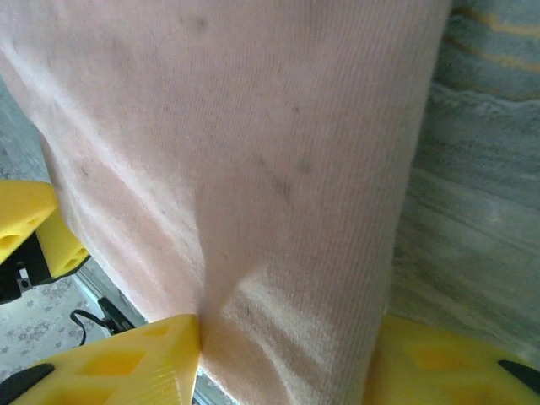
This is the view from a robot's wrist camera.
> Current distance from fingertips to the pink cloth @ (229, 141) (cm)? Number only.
5.4
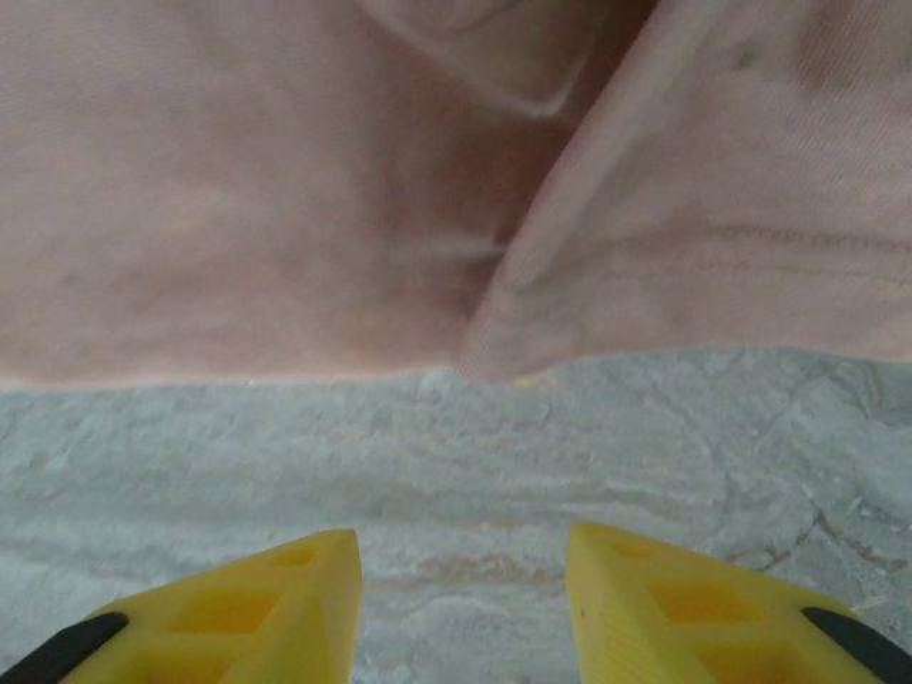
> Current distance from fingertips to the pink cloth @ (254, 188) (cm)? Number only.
7.2
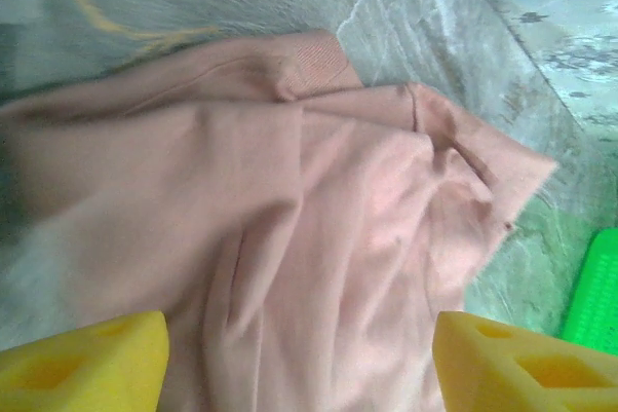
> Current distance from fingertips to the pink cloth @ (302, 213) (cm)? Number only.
5.6
